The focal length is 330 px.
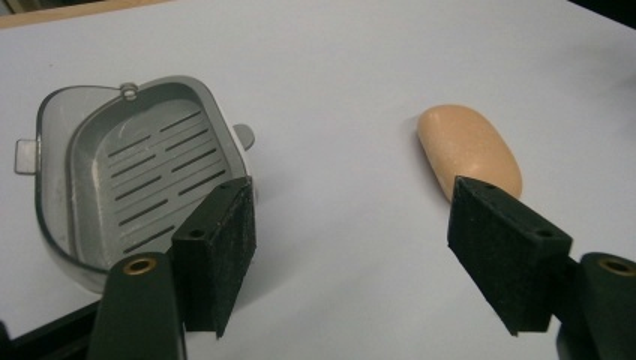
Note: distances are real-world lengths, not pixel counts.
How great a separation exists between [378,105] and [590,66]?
0.814ft

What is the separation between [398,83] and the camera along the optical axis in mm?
293

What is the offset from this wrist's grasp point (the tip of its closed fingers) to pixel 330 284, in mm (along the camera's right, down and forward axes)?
(-3, 49, 62)

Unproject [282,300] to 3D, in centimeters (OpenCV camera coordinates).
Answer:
(-1.8, 6.2, 16.8)

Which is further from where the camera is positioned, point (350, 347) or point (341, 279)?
point (341, 279)

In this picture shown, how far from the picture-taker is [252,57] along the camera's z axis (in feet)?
0.987

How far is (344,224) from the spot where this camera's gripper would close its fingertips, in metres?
0.088

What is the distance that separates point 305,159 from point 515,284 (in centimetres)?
16.9

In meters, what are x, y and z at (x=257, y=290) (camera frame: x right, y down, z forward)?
(-0.032, 0.058, 0.171)

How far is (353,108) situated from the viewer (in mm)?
267

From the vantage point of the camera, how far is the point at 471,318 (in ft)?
0.555

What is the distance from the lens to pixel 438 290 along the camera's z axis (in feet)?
0.583

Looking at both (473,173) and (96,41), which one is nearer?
(473,173)

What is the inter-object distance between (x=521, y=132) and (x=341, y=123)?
14.8 cm

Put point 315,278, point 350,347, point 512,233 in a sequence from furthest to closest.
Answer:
point 315,278
point 350,347
point 512,233

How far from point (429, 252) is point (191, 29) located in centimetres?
30.4

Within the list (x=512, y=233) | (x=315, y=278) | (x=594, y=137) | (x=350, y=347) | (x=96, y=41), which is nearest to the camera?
(x=512, y=233)

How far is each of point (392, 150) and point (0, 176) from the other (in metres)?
0.256

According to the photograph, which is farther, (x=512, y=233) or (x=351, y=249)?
(x=351, y=249)

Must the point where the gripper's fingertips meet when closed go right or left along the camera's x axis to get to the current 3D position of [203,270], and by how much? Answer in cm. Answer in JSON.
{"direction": "left", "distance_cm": 3.4}

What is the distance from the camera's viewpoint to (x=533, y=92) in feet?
0.984

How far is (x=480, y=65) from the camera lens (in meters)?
0.322

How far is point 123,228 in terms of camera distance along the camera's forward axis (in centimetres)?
15.7

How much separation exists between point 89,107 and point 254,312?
146mm

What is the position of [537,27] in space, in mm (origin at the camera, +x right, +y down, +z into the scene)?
(260, -181, 383)

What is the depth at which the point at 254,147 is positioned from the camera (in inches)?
9.15

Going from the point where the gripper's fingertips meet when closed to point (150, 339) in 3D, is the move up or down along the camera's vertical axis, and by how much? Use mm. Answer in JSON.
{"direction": "down", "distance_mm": 17}
